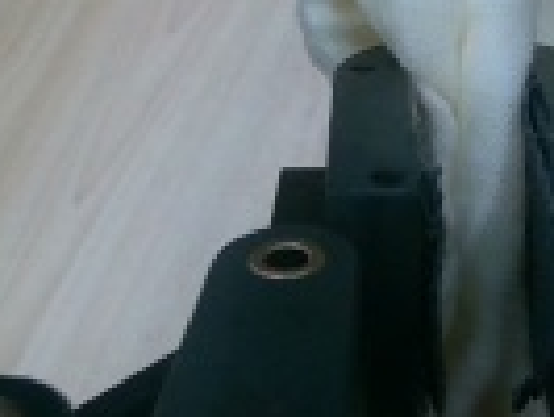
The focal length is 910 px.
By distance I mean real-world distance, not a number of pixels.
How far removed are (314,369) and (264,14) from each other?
308mm

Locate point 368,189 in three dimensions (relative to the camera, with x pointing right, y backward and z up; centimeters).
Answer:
(0.9, -8.3, 0.2)

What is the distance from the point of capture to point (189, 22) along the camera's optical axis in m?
0.366

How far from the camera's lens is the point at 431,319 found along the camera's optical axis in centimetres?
9.0

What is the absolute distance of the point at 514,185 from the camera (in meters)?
0.099

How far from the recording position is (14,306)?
0.345 meters

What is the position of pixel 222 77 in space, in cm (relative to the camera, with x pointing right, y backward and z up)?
(-2.0, -35.5, 5.1)

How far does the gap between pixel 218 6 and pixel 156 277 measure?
0.365 ft

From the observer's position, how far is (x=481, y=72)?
10.0 centimetres

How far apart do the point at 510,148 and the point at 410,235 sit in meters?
0.023

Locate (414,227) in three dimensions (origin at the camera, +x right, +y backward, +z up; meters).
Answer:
(0.013, -0.084, -0.002)

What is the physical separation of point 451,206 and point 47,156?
11.12 inches

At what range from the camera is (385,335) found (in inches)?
3.44

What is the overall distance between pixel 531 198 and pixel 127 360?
0.824ft

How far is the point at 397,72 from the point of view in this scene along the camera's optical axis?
0.351ft

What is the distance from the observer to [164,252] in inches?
13.31

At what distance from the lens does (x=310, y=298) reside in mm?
72
